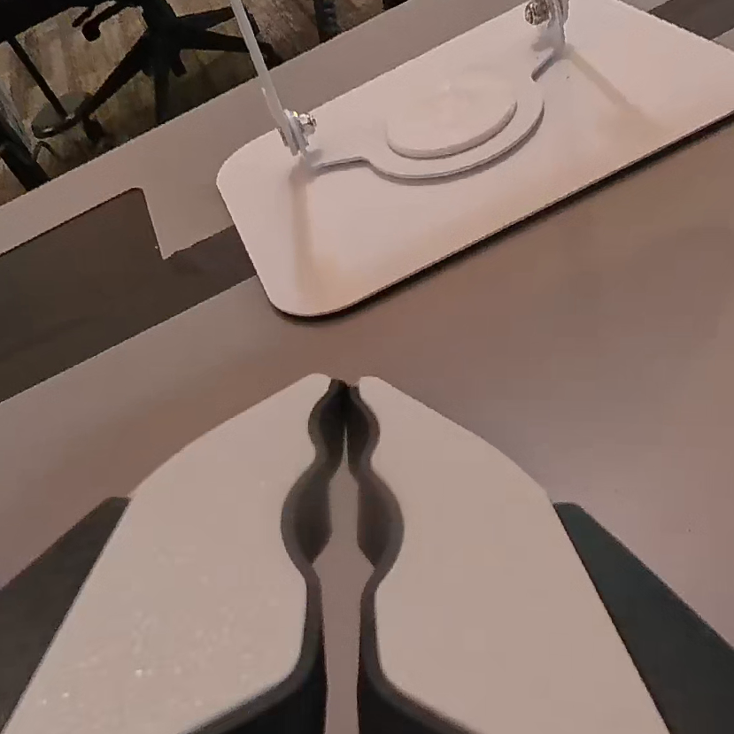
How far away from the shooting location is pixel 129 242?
0.39 meters

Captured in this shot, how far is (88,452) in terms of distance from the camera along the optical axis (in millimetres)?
283

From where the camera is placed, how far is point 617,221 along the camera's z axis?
284mm

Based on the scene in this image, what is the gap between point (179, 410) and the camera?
0.934ft

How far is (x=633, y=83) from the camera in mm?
336
